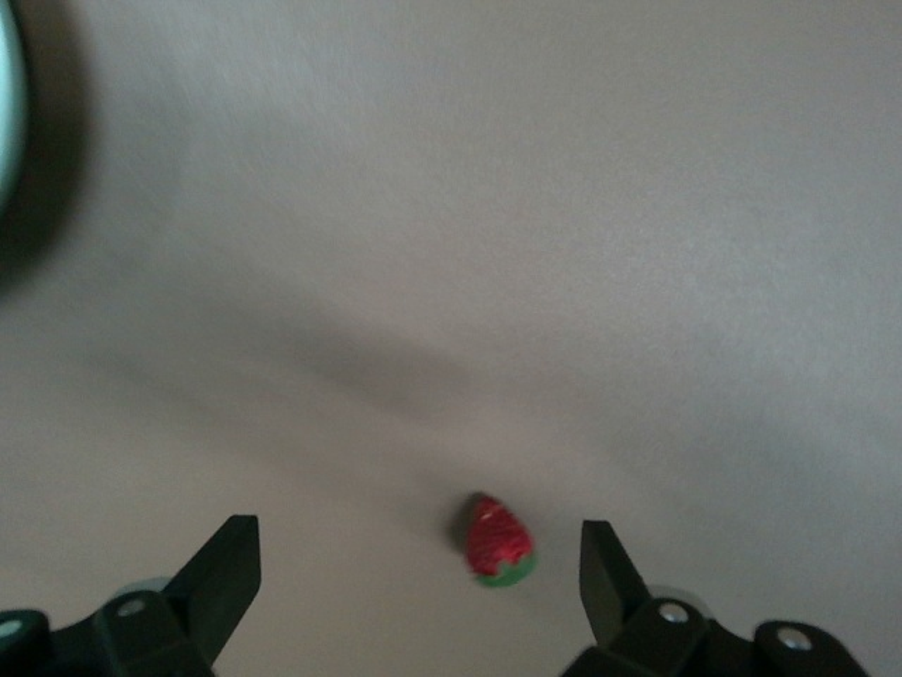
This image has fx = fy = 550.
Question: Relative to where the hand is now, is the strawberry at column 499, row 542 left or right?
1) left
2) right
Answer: 2

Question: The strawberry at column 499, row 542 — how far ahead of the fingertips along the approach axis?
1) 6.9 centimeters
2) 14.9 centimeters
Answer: 1

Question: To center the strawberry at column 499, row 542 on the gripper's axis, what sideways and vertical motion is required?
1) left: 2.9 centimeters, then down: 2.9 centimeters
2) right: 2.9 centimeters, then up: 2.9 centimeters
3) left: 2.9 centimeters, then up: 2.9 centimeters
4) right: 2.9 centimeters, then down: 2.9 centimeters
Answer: 4

